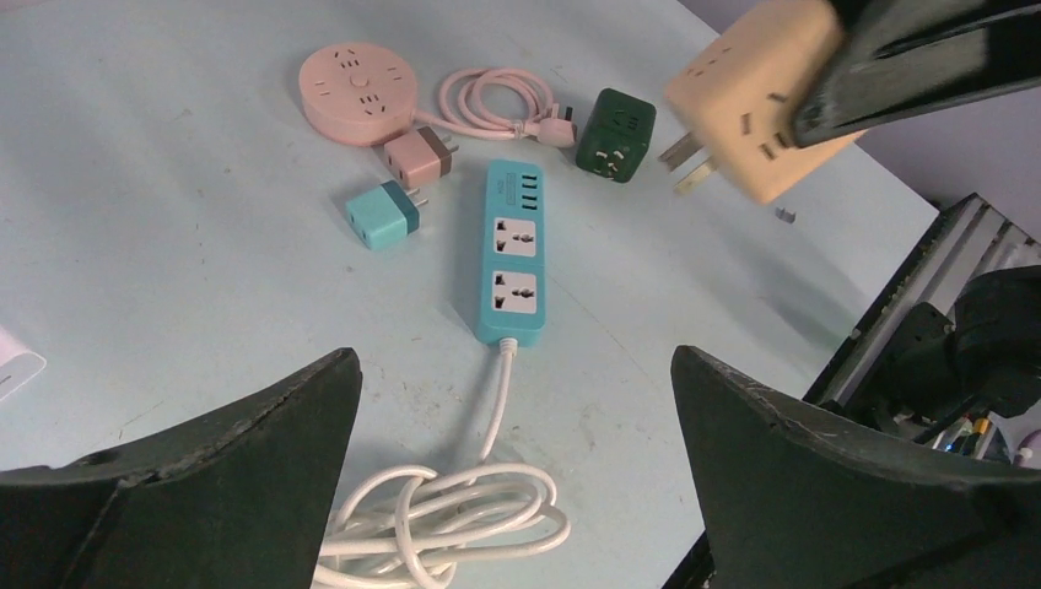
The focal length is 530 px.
> What's the z-distance of the round pink socket from the camera (cm)? Number only.
45.9
> What's the z-distance of the strip from the camera (cm)? Number only.
41.4
> What's the z-distance of the dark green cube from the camera (cm)? Number only.
46.7
> What's the z-distance of the teal adapter at <383, 212> from the camera (cm)? Number only.
40.9
> What's the z-distance of the loose coil from the camera (cm)? Number only.
32.6
> What's the z-distance of the pink-brown adapter at <417, 156> from the camera (cm)? Number only.
44.2
> Grasp planning: width of the teal adapter at <383, 212> (cm)? Number only.
4.9
> How broad is the dark green cube (cm)? Number only.
5.9
